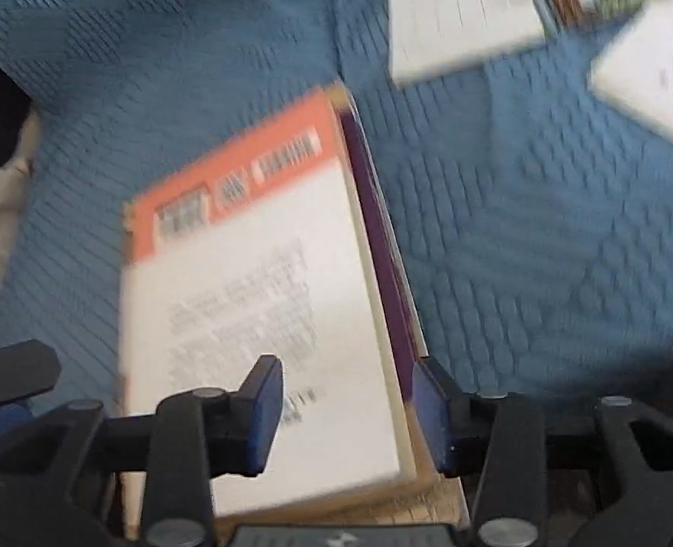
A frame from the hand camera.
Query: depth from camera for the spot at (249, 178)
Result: The camera is separated from the spot at (249, 178) by 310 mm.
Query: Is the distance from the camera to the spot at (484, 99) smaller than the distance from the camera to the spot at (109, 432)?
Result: nope
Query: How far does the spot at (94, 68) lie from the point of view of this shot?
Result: The camera sees the spot at (94, 68) at a depth of 517 mm.
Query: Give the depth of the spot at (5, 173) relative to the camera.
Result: From where the picture was taken, the spot at (5, 173) is about 501 mm away.
